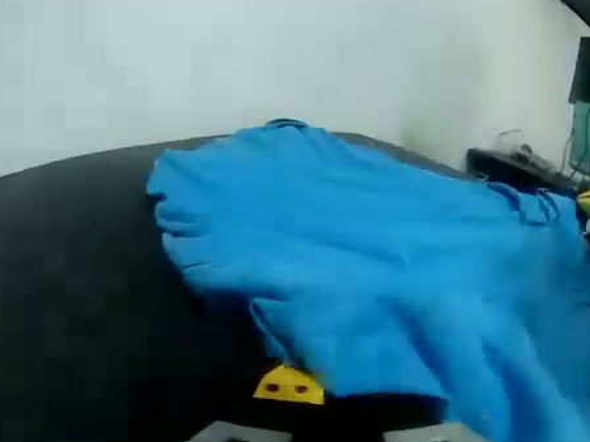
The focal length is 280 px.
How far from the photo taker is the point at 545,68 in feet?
3.412

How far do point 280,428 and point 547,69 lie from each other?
2238 millimetres

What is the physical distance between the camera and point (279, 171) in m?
0.313

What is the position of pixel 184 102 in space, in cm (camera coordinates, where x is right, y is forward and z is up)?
(-24.0, 50.9, 24.5)

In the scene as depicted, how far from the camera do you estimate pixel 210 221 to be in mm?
209

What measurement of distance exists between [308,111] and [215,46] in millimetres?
286

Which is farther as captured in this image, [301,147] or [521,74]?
[521,74]

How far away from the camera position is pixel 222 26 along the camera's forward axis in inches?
18.05

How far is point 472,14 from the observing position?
67.5 centimetres

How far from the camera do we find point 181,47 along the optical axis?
446mm

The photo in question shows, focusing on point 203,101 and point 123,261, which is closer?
point 123,261

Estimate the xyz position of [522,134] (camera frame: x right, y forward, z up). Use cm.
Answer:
(138.9, 122.7, 57.3)

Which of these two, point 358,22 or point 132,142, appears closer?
point 132,142

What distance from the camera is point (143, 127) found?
1.608 ft

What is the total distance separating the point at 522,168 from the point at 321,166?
112.2 centimetres

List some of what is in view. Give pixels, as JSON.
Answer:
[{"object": "blue cloth", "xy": [414, 284]}]

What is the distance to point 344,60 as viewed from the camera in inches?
24.44

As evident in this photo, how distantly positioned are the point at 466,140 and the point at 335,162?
3.278ft
